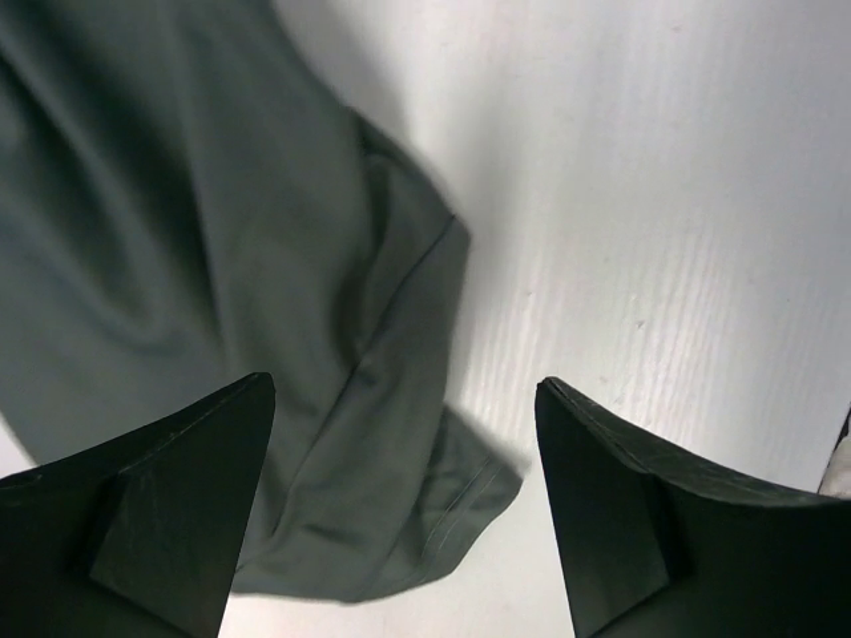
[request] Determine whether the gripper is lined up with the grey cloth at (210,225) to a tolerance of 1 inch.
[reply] No.
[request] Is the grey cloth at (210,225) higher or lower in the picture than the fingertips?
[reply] Higher.
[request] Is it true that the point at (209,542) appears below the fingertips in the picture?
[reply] Yes.
